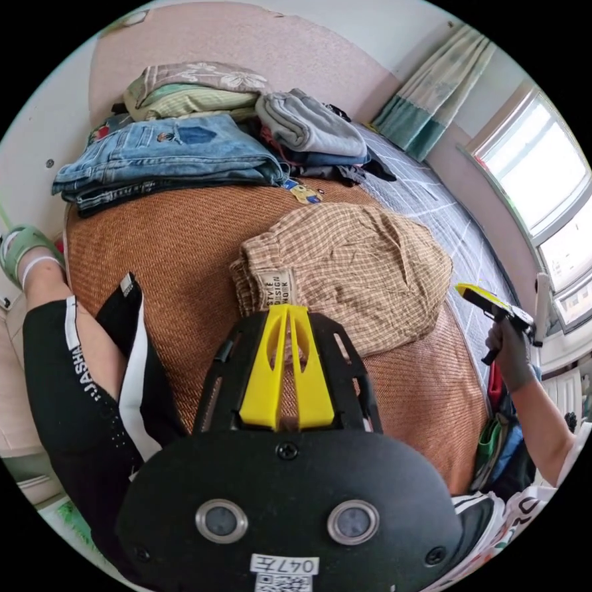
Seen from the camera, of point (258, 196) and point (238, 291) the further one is point (258, 196).
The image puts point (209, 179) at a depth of 27.1 centimetres.
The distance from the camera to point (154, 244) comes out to 21.0 centimetres.
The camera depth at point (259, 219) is 28.8 centimetres.
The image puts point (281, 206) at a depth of 32.2 centimetres.
